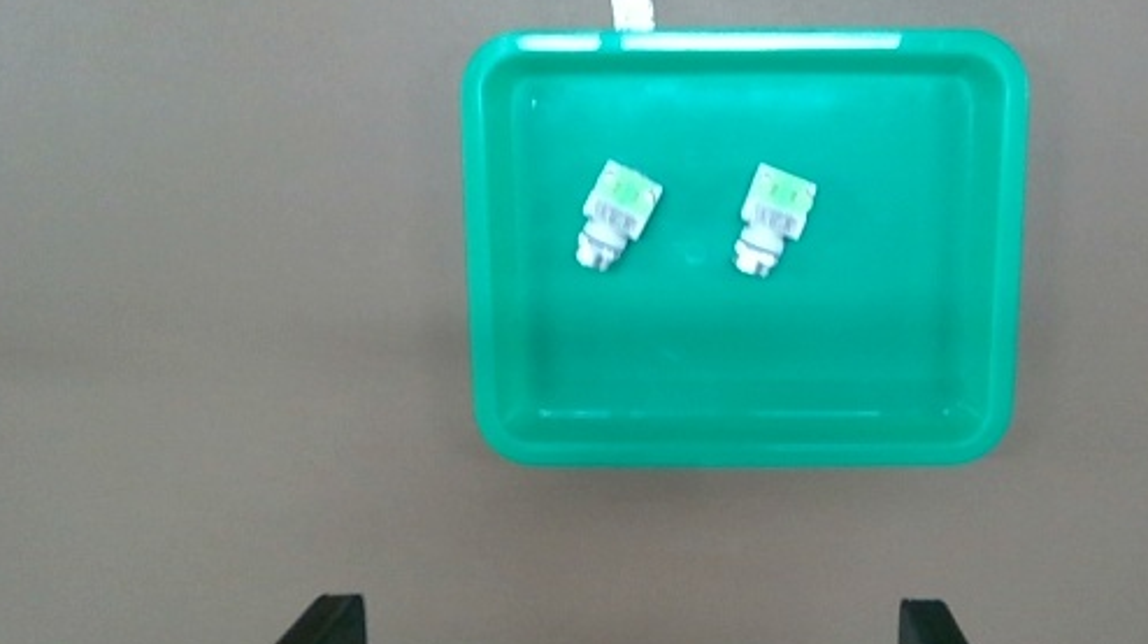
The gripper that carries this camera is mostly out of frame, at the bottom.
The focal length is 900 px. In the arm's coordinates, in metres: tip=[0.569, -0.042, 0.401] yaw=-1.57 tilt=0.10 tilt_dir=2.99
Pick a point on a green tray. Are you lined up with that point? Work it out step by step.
Green tray: at (867, 354)
Where the gripper would land: (685, 256)
Offset right in the picture ≈ 0.116 m
Offset up in the picture ≈ -0.067 m
Picture right, in the arm's axes = (cos(yaw), sin(yaw)) = (cos(-1.57), sin(-1.57)) = (0.001, -1.000)
Picture up, in the arm's axes = (-sin(yaw), cos(yaw)) = (1.000, 0.001)
Move = offset right × picture right + offset up × picture up = 0.116 × (0.001, -1.000) + (-0.067) × (1.000, 0.001) = (-0.067, -0.116) m
New position = tip + move = (0.569, -0.042) + (-0.067, -0.116) = (0.502, -0.158) m
Length of the move = √((-0.067)² + (-0.116)²) = 0.134 m
Lined up (within 0.02 m)? 0.134 ≥ 0.02, so no
